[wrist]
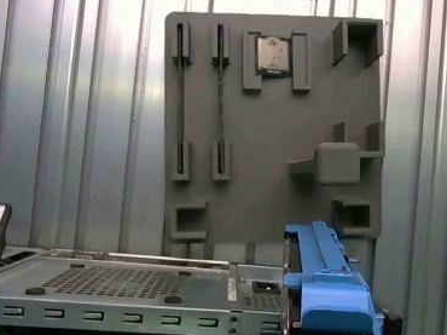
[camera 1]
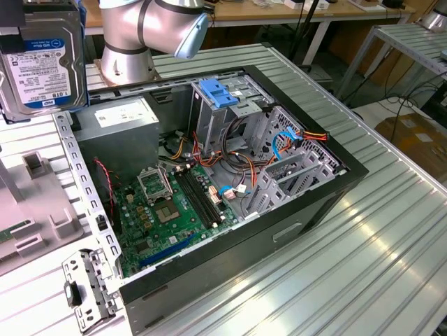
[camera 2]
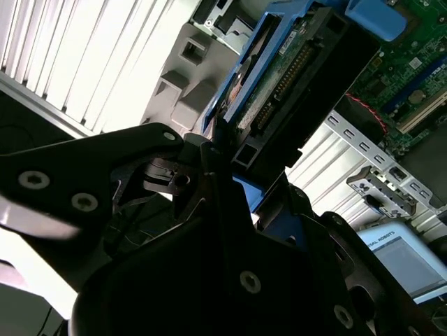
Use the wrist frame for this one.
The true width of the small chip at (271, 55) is 30 millimeters.
